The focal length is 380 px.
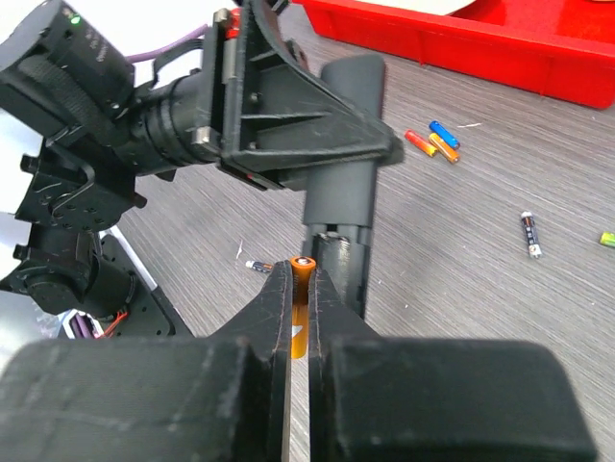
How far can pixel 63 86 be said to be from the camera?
7.94 inches

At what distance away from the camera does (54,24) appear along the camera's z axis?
0.190 m

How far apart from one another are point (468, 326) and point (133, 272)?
0.382 meters

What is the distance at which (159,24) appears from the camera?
58.9 centimetres

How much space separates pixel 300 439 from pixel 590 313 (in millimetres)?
258

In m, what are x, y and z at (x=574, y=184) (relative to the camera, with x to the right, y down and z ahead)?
(0.244, -0.043, 0.342)

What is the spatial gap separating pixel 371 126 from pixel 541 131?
28.6 centimetres

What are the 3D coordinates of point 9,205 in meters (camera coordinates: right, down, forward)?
(-0.209, -0.018, 0.259)

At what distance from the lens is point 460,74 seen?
44.4cm

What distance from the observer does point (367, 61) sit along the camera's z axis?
198mm

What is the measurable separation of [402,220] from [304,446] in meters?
0.227

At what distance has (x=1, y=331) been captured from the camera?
51.0 cm

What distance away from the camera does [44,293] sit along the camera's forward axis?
345 mm

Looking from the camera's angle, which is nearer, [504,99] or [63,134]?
[63,134]

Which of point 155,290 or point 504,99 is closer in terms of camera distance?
point 504,99

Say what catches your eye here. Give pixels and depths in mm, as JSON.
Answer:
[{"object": "remote control", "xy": [346, 164], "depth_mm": 194}, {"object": "upright orange battery", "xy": [300, 319], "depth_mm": 135}]

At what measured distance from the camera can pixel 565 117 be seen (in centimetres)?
37.5
